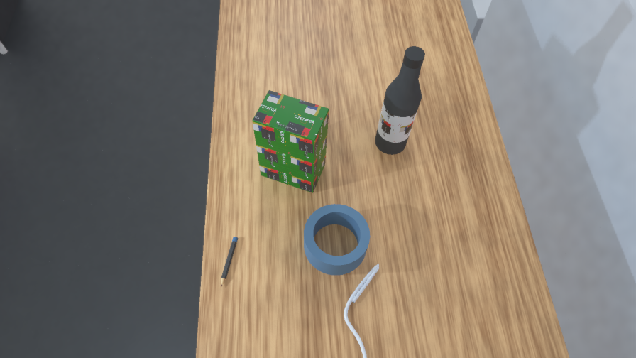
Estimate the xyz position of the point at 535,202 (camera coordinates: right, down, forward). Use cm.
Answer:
(54.5, 6.0, 118.0)

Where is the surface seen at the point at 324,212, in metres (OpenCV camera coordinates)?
(0.011, 0.054, 0.772)

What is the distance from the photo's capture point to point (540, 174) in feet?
3.776

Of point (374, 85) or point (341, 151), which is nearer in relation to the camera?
point (341, 151)

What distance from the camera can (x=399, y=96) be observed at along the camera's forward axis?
0.758 meters

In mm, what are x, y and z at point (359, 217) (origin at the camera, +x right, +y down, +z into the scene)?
(68, 63, 768)

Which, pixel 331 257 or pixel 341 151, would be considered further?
pixel 341 151

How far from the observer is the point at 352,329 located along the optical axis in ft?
2.363

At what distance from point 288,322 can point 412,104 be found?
397 millimetres

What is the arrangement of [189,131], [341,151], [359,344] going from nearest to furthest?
[359,344]
[341,151]
[189,131]

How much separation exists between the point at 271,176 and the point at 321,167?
0.091 m

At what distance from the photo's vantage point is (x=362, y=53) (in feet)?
3.340

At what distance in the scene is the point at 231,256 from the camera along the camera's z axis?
77.3 centimetres

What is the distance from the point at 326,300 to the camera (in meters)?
0.747

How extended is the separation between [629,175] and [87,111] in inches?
74.76

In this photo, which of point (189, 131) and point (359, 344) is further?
point (189, 131)

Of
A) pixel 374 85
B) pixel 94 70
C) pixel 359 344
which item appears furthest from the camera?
pixel 94 70

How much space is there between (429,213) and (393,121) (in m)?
0.175

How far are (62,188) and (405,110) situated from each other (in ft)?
4.915

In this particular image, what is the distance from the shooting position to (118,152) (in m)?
1.860

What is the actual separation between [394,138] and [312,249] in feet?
0.839

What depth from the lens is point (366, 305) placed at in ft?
2.444

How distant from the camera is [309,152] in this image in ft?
2.405
